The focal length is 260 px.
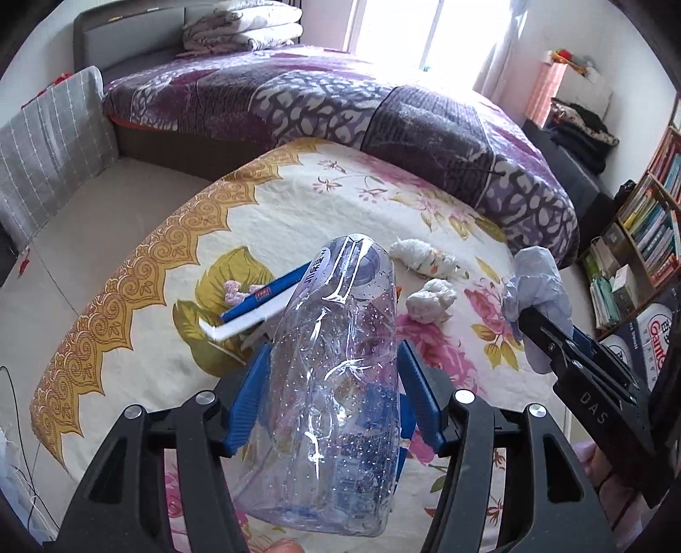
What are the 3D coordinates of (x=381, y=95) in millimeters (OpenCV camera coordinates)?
(106, -423, 481)

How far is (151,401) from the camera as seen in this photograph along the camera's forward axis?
180 mm

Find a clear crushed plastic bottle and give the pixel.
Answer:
(336, 383)

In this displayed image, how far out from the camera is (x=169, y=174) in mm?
766

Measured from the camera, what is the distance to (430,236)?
13.76 inches

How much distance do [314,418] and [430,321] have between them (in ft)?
0.711

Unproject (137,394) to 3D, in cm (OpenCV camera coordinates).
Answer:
(-18.8, 10.7, 17.9)

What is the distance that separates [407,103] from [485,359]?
0.551 meters

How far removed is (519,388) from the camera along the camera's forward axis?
9.64 inches

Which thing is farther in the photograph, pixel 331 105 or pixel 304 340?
pixel 331 105

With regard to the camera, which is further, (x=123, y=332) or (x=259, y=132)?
(x=259, y=132)

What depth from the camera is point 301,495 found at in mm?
61

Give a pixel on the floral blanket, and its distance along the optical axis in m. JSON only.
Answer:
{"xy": [170, 340], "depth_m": 0.218}

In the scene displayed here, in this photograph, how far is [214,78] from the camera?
515 mm

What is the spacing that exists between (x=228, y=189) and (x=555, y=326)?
1.361 ft

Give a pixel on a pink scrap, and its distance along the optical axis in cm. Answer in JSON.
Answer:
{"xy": [236, 292], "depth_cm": 24.3}

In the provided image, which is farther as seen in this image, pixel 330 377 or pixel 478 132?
pixel 478 132

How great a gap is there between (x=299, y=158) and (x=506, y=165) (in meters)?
0.421

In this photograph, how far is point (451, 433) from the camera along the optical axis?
6.2 centimetres

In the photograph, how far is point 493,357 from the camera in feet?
0.870
